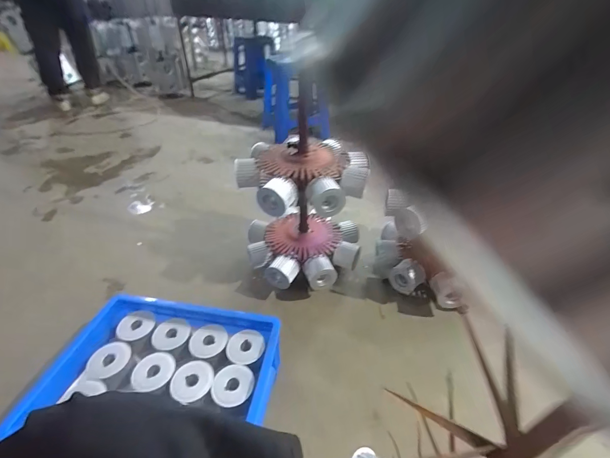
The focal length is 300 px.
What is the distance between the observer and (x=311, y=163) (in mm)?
740

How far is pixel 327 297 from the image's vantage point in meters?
0.888

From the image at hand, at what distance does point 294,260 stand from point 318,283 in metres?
0.089

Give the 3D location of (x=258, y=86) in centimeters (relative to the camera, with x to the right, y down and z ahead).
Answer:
(-40.4, -122.2, 261.1)

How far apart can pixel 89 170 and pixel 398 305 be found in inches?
63.85

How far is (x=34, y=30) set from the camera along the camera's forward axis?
1918 millimetres

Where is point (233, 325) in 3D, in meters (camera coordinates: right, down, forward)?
(-0.158, 0.213, 0.673)

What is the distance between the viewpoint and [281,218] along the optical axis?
1.008 m

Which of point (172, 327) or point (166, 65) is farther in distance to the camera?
point (166, 65)

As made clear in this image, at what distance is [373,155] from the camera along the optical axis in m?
1.119

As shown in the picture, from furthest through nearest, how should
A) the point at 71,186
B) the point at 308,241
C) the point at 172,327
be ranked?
the point at 71,186
the point at 308,241
the point at 172,327

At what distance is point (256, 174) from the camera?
768 mm

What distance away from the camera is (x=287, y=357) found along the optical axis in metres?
0.717

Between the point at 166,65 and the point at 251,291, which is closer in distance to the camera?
the point at 251,291

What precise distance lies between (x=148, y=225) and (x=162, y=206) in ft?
0.395

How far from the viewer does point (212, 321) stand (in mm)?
678

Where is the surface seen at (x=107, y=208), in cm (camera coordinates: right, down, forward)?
(-86.1, -9.0, 132.5)

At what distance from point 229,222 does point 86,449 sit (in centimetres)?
105.1

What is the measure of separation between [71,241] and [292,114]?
141.9 cm

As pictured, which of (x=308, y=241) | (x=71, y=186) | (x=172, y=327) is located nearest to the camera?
(x=172, y=327)

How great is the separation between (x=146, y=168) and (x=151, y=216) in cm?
43.9

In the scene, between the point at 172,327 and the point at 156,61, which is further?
the point at 156,61

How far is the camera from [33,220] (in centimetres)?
119.0
